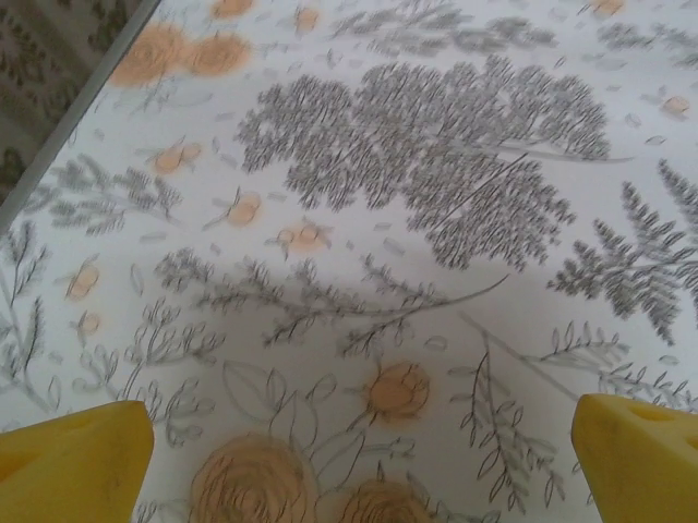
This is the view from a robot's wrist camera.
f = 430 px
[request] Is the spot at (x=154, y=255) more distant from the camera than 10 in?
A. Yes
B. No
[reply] B. No
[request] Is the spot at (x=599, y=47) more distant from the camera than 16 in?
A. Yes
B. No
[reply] B. No
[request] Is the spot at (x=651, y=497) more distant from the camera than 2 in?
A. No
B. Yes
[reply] B. Yes
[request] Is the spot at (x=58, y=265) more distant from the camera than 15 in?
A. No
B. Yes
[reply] A. No
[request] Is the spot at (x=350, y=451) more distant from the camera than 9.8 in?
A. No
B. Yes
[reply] A. No
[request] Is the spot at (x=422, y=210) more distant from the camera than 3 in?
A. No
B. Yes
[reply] B. Yes
